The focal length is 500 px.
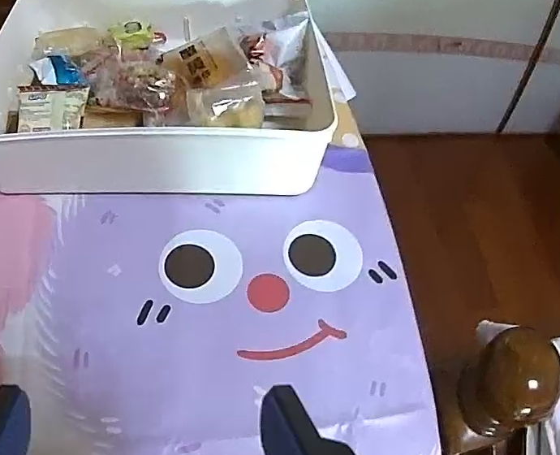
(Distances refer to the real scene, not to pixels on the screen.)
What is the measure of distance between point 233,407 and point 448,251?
3.460 feet

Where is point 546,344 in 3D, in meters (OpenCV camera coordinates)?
(0.313, 0.121, 0.498)

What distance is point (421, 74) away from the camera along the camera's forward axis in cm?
127.1

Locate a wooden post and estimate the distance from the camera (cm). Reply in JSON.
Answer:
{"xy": [521, 377], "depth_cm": 48.3}

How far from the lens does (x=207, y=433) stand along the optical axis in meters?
0.322

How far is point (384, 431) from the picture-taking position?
0.337m

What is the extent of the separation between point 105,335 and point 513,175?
1.452 metres

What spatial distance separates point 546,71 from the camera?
131.9cm

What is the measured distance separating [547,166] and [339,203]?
1.407 metres

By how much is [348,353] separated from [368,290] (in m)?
0.057

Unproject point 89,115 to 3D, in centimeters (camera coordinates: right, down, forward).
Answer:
(-17.0, -10.6, 42.5)

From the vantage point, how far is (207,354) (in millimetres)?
353

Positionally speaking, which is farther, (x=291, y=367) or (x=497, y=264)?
(x=497, y=264)

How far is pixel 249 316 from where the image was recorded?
14.74 inches

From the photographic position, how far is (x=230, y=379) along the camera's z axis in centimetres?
34.6

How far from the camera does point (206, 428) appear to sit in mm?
323

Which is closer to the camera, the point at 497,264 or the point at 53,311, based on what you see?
the point at 53,311

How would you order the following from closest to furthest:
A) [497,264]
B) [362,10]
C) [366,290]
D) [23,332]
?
[23,332]
[366,290]
[362,10]
[497,264]
